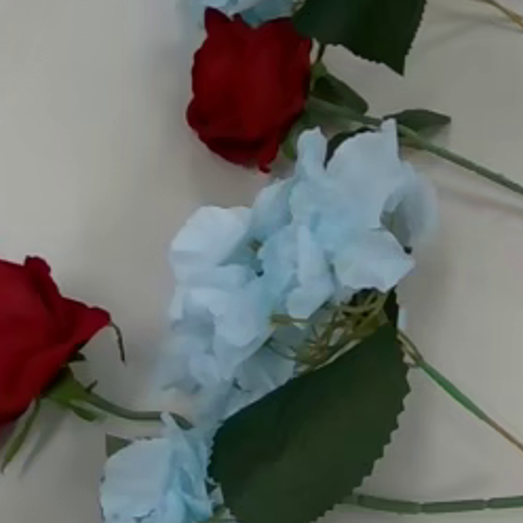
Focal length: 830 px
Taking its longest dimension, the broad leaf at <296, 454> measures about 0.084 m.
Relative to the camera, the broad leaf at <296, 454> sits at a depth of 0.313 m.
